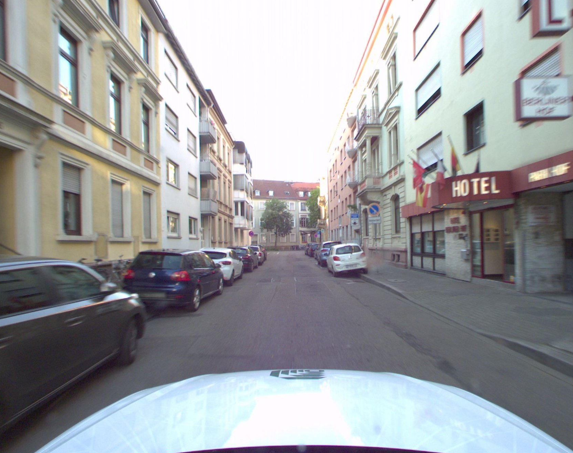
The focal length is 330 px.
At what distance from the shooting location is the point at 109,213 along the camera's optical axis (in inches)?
448

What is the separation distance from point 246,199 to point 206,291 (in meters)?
28.1

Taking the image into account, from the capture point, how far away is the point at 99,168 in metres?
11.0

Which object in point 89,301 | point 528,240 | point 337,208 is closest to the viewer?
point 89,301

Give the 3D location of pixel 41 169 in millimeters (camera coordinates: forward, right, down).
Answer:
(8416, -6050, -1370)

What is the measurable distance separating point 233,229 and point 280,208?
36.5 meters

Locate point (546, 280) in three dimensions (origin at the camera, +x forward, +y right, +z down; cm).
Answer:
(824, 659, 137)

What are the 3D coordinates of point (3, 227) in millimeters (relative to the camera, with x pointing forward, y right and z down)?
(7872, -6566, 44)

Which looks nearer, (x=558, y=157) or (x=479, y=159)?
(x=558, y=157)

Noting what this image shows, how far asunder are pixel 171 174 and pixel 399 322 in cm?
1583

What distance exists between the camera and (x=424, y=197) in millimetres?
11347

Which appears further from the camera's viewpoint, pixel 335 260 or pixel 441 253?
pixel 335 260

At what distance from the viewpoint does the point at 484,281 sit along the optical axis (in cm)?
999

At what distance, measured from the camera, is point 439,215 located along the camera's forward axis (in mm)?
13204

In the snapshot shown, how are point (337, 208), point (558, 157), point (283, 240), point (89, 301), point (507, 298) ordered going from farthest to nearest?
point (283, 240) > point (337, 208) > point (507, 298) > point (558, 157) > point (89, 301)

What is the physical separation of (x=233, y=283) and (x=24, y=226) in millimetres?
6975

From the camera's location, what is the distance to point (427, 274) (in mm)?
13450

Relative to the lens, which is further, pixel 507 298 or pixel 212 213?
pixel 212 213

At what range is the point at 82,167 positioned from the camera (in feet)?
33.2

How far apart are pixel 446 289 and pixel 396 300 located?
176cm

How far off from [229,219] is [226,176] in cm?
419

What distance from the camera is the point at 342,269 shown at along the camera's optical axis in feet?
49.3

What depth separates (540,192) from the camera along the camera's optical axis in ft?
27.4
